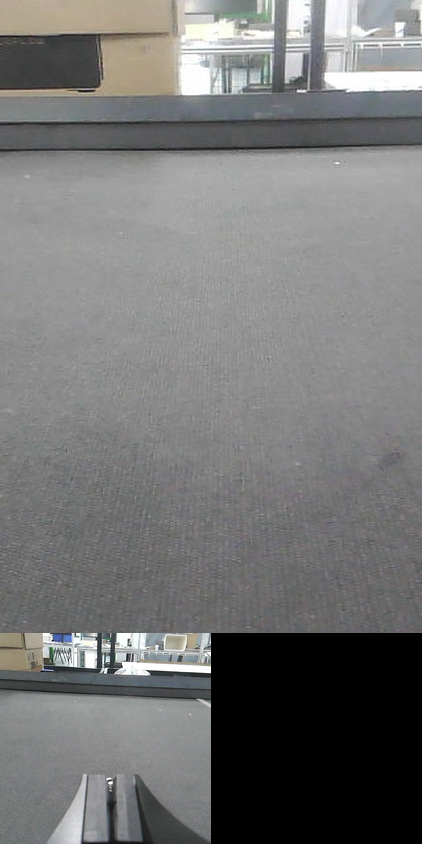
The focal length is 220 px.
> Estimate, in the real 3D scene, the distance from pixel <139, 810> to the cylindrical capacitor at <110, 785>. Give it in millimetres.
20
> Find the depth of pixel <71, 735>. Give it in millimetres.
536
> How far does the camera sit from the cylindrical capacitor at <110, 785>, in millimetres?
100
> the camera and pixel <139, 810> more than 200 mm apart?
No.
